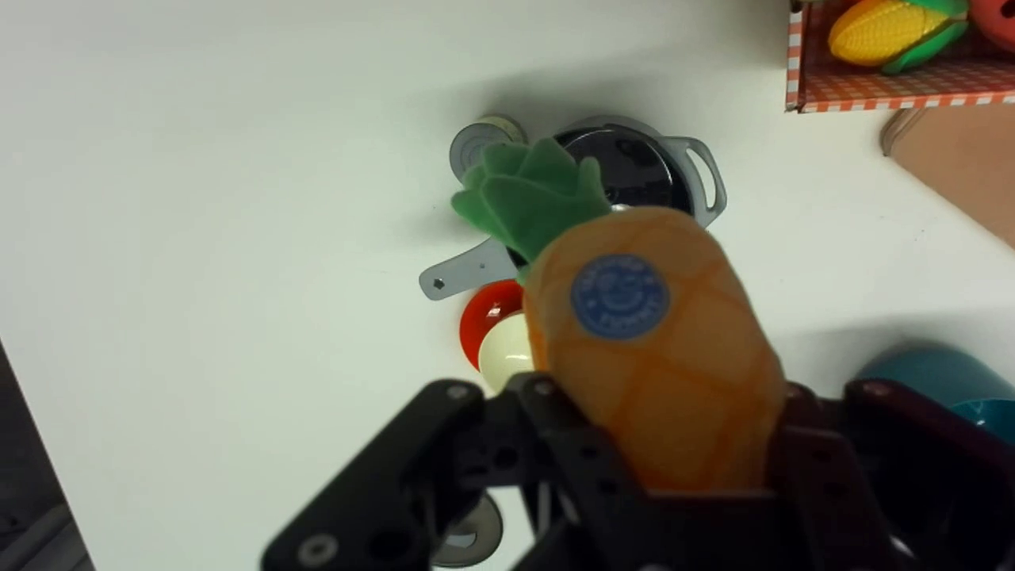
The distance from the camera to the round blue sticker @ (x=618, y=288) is 13.0 cm.
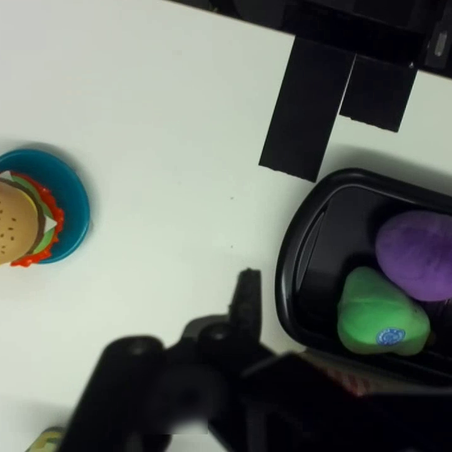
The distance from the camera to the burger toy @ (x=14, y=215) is 35.2 cm.
